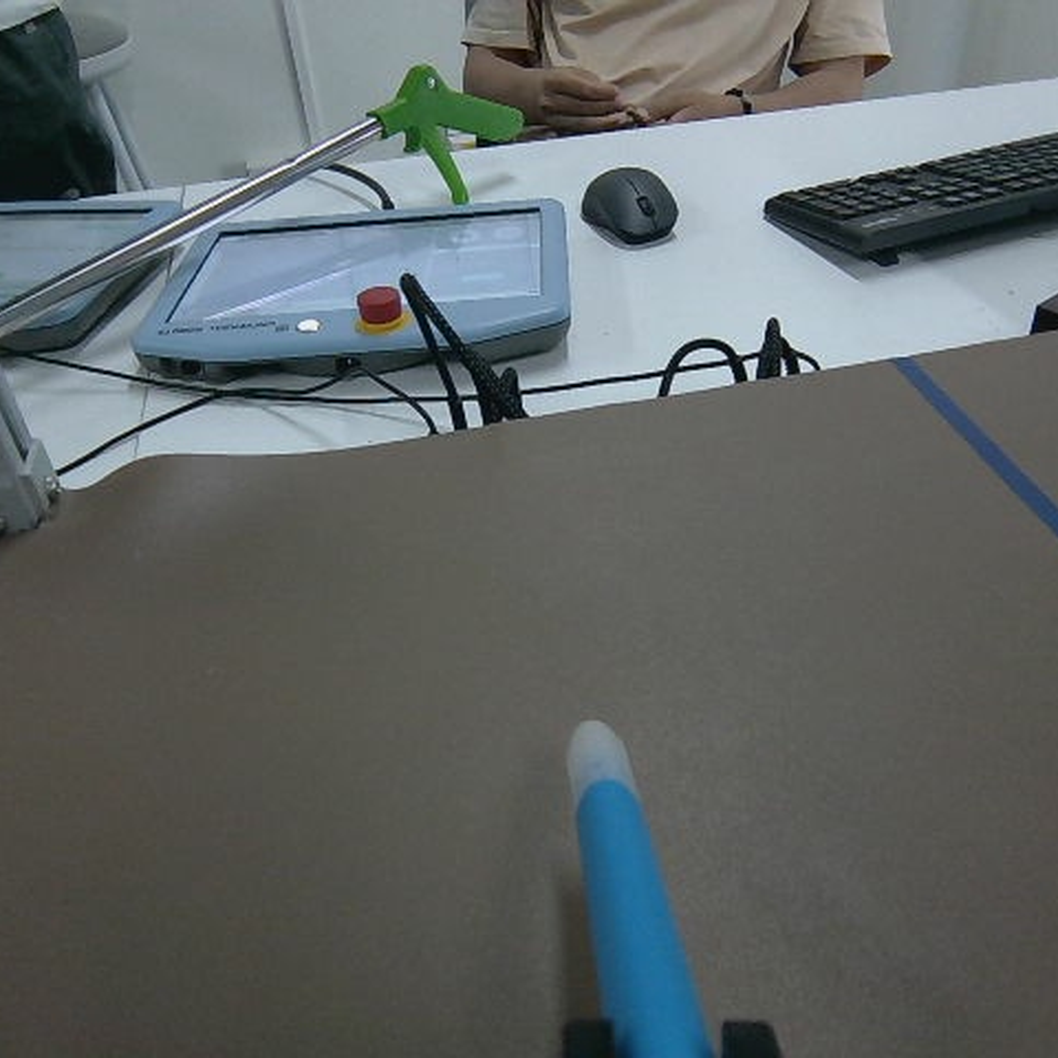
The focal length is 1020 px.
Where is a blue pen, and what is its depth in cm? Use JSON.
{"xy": [646, 981], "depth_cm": 17.5}
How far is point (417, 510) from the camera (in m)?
0.40
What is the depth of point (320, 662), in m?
0.34
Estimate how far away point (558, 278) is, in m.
0.72
